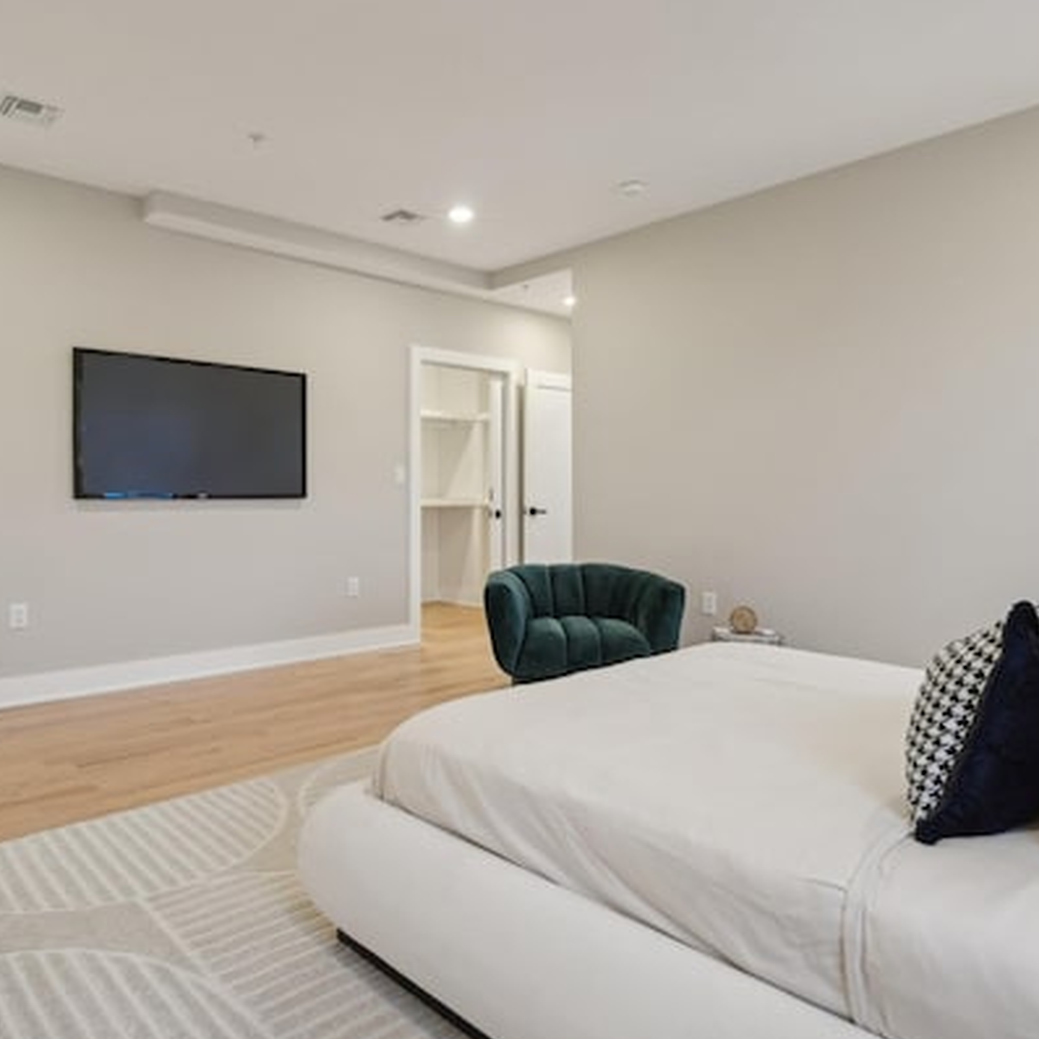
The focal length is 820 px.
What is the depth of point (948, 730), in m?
1.252
